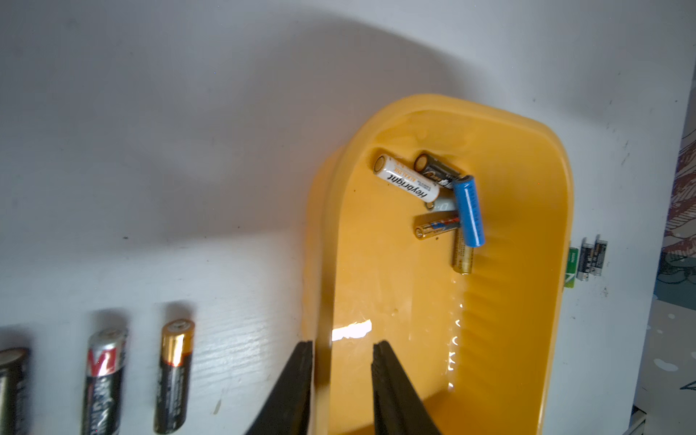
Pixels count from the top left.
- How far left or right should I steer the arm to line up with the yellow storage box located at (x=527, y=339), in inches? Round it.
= right 5
